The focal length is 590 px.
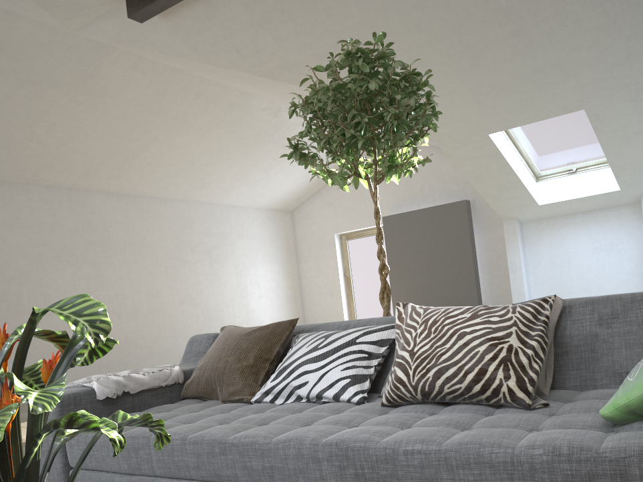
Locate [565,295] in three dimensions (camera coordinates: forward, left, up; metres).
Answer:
(8.16, -3.45, -0.76)

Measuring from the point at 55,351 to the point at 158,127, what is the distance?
3.20m

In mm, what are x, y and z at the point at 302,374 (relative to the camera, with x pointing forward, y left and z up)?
(2175, 70, -496)

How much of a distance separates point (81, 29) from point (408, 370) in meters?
5.53

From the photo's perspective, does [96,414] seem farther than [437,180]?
No

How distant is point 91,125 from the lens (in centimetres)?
745

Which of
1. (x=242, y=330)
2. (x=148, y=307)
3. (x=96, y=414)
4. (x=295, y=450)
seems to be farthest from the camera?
(x=148, y=307)

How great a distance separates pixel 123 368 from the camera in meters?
8.55

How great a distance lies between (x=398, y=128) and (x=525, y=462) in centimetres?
174

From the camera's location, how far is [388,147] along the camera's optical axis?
273 cm

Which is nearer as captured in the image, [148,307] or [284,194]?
[148,307]

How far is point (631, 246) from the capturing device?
7.68 metres

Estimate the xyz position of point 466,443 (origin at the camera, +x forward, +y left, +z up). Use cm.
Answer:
(130, -33, -46)

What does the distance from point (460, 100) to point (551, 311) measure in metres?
4.92

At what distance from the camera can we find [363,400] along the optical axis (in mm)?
1988

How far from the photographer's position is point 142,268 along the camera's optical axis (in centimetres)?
912

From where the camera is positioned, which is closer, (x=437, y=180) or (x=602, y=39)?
(x=602, y=39)

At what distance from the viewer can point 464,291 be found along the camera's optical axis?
31.6 feet

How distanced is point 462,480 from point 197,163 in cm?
833

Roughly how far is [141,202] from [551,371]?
8.35 metres

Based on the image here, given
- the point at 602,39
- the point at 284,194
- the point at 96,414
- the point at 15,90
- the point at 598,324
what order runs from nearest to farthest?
1. the point at 598,324
2. the point at 96,414
3. the point at 602,39
4. the point at 15,90
5. the point at 284,194

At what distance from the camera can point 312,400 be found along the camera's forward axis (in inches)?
84.2

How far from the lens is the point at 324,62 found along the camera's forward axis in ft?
19.8
